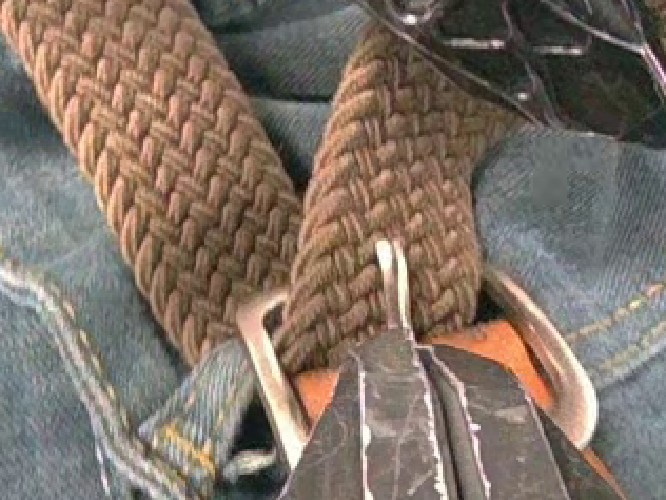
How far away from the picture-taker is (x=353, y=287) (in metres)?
0.112

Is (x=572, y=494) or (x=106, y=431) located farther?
(x=106, y=431)

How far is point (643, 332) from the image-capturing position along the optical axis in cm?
13.8

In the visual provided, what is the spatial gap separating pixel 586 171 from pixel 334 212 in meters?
0.057

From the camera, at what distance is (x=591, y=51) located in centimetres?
9.5

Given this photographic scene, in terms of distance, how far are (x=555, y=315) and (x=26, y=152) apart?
0.313 ft

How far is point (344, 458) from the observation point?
69mm

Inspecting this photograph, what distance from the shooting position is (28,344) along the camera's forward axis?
0.127m

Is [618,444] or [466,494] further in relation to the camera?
[618,444]

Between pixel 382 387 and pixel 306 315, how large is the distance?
3.4 cm

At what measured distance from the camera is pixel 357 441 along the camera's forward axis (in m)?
0.070

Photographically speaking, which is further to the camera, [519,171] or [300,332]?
[519,171]

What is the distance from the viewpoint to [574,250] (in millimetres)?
142

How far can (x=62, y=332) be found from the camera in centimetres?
12.5

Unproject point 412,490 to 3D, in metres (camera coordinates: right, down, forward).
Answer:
(0.006, 0.019, 0.065)

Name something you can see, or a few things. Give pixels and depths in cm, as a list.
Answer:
- silver buckle [544, 353]: 11.9 cm

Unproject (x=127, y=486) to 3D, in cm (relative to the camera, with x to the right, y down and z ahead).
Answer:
(-2.8, 3.3, 11.5)

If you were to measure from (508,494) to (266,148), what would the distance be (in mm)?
80
